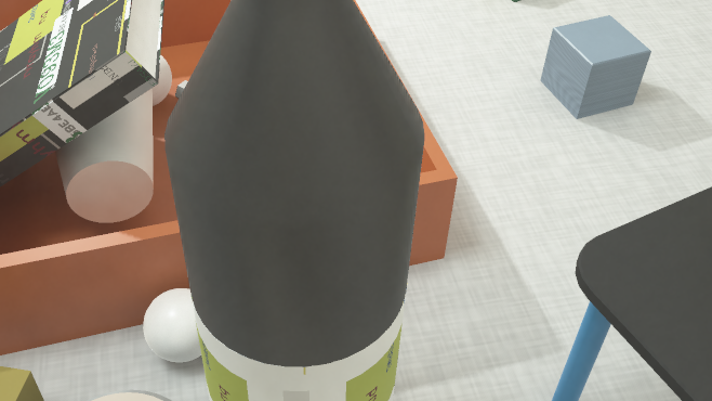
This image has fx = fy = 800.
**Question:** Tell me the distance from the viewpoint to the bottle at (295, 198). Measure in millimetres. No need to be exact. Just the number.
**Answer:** 237

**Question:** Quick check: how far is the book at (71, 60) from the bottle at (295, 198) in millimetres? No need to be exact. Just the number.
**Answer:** 286

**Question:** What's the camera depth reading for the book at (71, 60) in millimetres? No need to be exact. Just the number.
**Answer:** 466

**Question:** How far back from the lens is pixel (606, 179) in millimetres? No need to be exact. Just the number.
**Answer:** 598

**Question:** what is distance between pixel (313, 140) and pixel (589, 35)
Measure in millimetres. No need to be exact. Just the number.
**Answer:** 462

